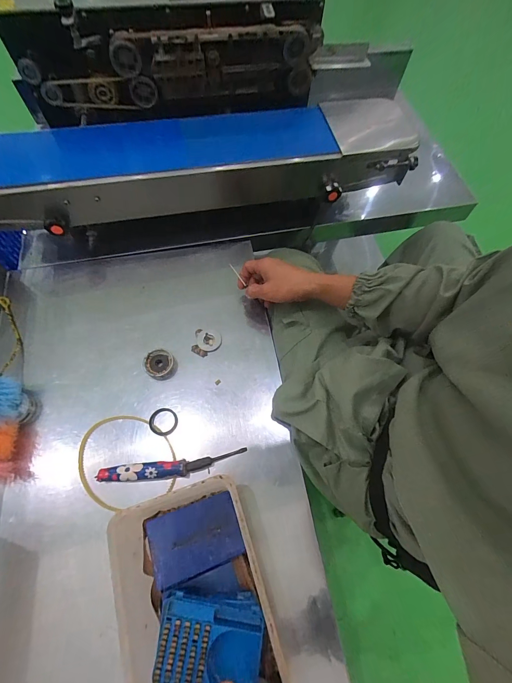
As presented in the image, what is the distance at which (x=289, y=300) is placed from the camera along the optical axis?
1.603 ft

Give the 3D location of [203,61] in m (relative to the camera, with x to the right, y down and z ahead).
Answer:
(-0.096, -0.508, 0.555)

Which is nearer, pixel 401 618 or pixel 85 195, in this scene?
pixel 85 195

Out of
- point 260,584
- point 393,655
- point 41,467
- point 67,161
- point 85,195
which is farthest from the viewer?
point 393,655

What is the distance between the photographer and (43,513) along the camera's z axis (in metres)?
0.427

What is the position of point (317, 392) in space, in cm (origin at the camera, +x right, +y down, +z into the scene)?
(8.8, 7.3, 44.2)

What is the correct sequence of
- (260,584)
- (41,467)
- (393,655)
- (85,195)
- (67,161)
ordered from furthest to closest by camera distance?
1. (393,655)
2. (67,161)
3. (85,195)
4. (41,467)
5. (260,584)

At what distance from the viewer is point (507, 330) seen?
0.836 feet

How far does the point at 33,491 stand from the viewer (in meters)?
0.435

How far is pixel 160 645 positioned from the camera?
31.2cm

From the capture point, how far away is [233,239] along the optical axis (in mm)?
636

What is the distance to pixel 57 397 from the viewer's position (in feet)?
1.604

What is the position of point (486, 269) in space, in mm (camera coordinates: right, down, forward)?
(272, -84, 360)

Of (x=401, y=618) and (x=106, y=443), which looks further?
(x=401, y=618)

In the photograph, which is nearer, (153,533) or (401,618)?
(153,533)

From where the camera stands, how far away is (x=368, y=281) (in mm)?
438

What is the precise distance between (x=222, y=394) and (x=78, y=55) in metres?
0.624

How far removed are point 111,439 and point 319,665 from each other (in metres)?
0.482

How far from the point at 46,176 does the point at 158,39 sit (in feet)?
1.167

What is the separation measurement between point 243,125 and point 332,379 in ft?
1.687

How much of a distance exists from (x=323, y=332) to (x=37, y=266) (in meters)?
0.562

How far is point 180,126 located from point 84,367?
48.2cm

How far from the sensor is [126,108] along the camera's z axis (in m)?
0.576
